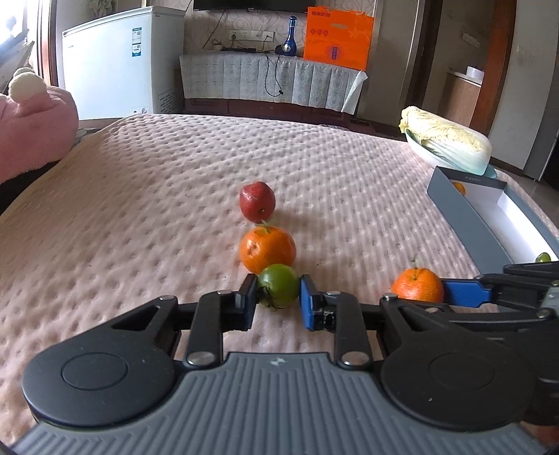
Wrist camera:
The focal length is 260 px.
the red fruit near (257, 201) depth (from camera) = 22.3 cm
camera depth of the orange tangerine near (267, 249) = 17.4 cm
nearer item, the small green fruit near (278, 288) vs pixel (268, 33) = the small green fruit near (278, 288)
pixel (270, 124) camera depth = 44.7 cm
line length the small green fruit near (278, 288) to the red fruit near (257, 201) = 9.7 cm
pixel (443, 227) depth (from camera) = 26.1 cm
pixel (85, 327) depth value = 13.1 cm
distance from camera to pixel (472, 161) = 35.4 cm
